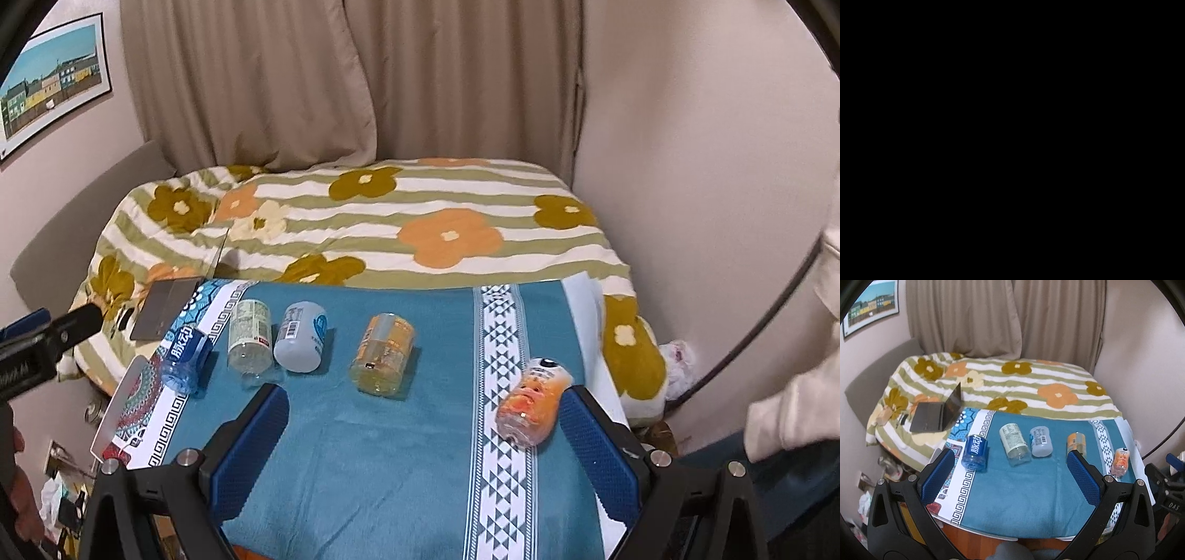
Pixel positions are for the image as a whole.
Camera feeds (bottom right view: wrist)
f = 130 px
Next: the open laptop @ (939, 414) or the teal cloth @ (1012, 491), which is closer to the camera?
teal cloth

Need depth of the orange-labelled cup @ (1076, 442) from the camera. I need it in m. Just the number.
0.340

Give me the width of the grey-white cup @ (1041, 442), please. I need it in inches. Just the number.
2.2

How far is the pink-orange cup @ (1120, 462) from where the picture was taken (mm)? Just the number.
280

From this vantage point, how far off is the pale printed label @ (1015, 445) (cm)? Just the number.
33.5

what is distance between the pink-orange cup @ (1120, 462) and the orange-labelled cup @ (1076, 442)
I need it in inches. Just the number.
6.6

